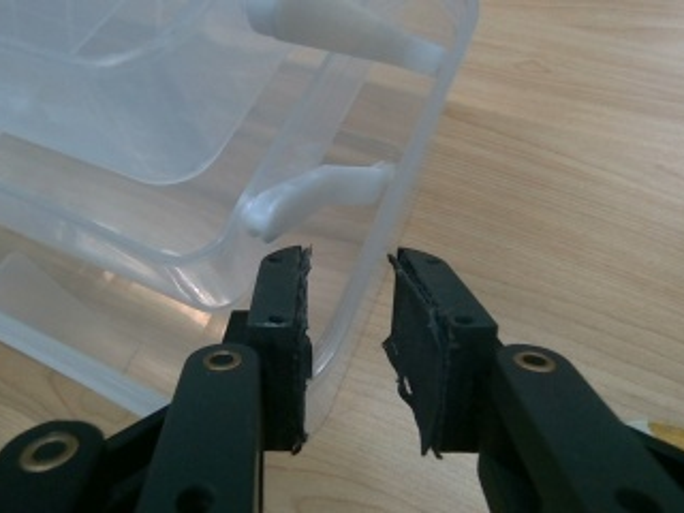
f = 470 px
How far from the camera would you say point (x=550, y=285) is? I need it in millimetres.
226
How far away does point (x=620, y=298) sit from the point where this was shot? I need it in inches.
9
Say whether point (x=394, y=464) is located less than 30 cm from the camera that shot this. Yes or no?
yes
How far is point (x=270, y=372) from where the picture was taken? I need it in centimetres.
8
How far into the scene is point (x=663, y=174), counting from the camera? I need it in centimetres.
26
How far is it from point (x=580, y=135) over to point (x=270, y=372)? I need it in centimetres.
26
